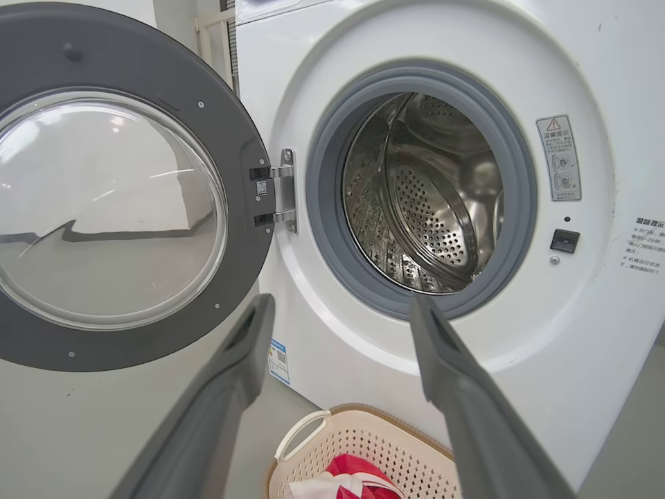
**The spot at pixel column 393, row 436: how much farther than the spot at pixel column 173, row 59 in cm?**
9.2 cm

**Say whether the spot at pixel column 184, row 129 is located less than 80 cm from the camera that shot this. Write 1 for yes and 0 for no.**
1

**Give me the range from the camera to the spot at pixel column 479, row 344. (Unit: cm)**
44.7 cm

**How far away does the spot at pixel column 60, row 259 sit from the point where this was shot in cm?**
42.3 cm

